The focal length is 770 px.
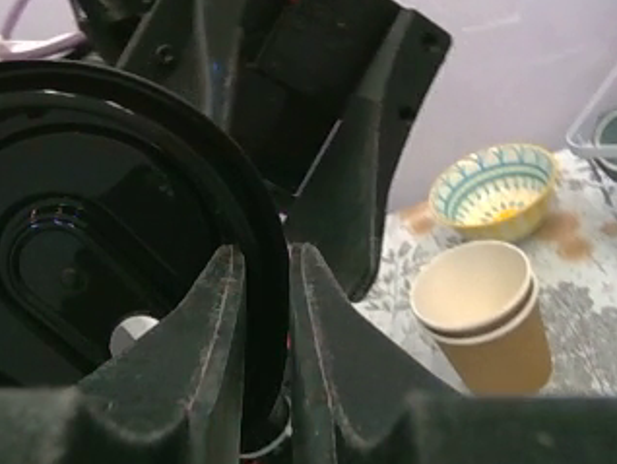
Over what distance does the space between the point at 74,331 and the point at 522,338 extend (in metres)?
0.43

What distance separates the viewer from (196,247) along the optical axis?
0.15 metres

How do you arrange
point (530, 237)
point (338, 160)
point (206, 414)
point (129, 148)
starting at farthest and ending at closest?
1. point (530, 237)
2. point (338, 160)
3. point (129, 148)
4. point (206, 414)

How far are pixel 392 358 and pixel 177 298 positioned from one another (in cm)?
6.9

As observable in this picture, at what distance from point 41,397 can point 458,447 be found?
20 mm

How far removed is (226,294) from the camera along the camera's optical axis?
0.380 ft

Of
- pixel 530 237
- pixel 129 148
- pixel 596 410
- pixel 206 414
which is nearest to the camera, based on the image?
pixel 596 410

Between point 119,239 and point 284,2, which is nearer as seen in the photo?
point 119,239

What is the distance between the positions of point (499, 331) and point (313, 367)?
449 millimetres

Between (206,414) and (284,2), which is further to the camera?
(284,2)

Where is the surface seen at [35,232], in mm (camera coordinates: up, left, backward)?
(0, 53, -146)

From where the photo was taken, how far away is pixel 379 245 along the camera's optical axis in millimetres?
236

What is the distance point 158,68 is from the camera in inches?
10.13

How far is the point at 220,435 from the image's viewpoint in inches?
3.61

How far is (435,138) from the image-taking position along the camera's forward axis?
2.779 feet

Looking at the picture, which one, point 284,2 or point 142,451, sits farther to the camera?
point 284,2

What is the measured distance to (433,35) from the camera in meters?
0.29

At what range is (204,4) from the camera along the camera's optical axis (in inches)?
9.46

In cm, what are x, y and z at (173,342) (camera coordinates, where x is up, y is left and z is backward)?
(-1.4, 1.7, -9.5)

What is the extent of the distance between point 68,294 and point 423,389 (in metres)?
0.09

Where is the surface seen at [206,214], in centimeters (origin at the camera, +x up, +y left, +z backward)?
(0.3, 1.9, -14.4)

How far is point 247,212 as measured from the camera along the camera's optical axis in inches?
5.51

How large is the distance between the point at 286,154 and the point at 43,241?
161mm
